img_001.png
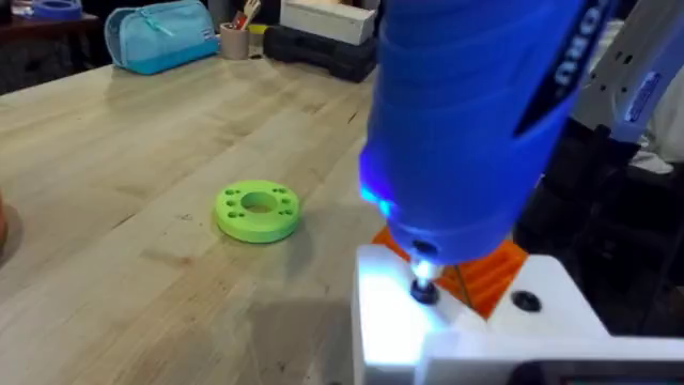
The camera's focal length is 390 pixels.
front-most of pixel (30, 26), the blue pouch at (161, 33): the blue pouch at (161, 33)
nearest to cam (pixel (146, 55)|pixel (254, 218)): pixel (254, 218)
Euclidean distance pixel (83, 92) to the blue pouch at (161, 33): 6.6 in
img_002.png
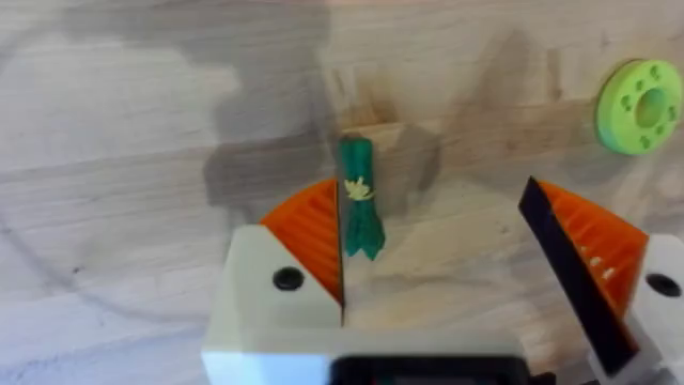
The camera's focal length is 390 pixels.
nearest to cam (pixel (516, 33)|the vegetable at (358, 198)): the vegetable at (358, 198)
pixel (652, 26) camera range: 15.0 in
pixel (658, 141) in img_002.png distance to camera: 14.9 in
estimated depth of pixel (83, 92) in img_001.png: 22.7 in
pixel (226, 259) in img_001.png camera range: 14.4 in
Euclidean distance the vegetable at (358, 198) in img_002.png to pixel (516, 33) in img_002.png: 8.0 in
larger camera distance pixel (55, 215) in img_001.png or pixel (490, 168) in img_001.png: pixel (55, 215) in img_001.png
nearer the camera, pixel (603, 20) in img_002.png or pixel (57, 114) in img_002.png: pixel (57, 114) in img_002.png
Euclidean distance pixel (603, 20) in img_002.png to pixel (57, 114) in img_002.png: 17.9 in
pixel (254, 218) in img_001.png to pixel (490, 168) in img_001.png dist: 11.8 in
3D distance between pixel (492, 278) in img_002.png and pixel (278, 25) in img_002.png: 11.5 in
